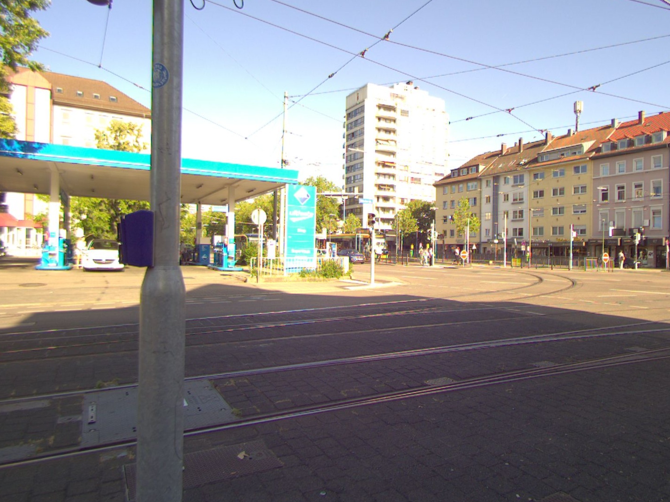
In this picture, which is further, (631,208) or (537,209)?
(537,209)

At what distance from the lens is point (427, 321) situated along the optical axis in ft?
27.1

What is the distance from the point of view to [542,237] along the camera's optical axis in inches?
2639

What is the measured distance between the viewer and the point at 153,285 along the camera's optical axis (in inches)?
611

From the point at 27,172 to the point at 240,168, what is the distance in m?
11.4

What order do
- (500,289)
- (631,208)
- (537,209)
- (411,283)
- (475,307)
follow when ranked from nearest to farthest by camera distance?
1. (475,307)
2. (500,289)
3. (411,283)
4. (631,208)
5. (537,209)

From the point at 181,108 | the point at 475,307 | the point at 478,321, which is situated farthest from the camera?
the point at 475,307

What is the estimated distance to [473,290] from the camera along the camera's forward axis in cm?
1447

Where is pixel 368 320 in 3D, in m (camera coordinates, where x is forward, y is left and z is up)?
(8.28, -0.61, -1.21)

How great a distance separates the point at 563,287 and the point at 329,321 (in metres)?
10.8

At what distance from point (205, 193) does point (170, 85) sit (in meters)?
30.9

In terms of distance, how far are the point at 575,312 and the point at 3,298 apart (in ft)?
46.2

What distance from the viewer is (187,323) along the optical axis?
798 cm

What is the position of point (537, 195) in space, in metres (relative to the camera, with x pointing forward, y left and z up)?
(68.92, -31.31, 8.17)

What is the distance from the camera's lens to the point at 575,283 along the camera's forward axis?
696 inches

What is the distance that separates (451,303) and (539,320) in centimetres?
269

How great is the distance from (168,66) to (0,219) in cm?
5536

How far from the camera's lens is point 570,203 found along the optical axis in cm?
6403

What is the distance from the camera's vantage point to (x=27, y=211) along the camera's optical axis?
43.2 metres

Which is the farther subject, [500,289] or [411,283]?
[411,283]

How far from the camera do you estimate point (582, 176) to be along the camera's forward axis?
62376 millimetres

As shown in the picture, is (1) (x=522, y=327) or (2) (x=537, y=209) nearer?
(1) (x=522, y=327)

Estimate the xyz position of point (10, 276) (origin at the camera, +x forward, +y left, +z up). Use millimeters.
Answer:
(16869, 11326, -841)
